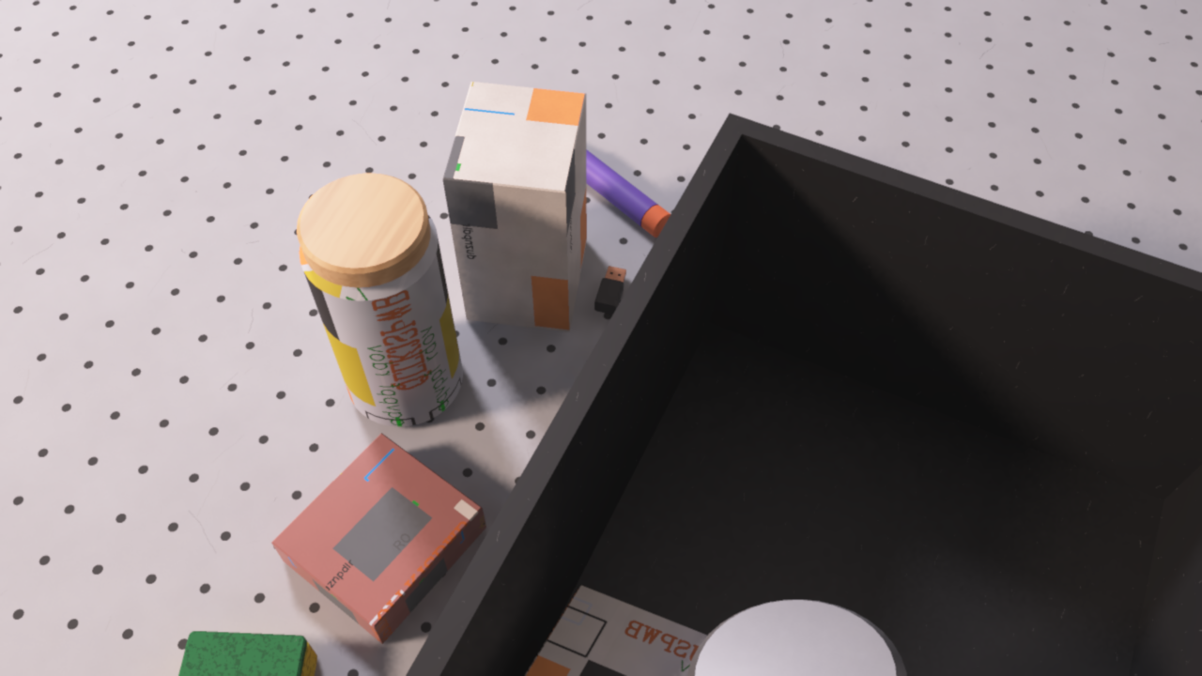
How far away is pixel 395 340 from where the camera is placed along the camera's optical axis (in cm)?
55.1

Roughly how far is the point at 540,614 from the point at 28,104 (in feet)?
1.823

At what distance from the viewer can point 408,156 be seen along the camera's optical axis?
0.750 m

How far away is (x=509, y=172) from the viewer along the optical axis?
0.565 m

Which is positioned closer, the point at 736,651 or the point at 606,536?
the point at 736,651

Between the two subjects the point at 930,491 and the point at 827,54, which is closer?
the point at 930,491

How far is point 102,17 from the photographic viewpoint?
2.713 ft

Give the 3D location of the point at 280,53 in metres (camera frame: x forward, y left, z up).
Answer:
(0.807, 0.242, 0.215)

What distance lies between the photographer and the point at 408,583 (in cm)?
54.9

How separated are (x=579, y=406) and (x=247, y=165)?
1.345 ft

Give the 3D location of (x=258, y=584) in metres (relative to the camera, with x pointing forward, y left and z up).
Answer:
(0.577, 0.185, -0.133)

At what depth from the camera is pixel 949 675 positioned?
0.550 metres

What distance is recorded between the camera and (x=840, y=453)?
2.035 ft

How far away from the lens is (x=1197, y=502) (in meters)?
0.552

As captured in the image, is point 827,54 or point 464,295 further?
point 827,54

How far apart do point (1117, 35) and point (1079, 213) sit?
0.195m

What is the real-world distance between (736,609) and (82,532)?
36.2cm
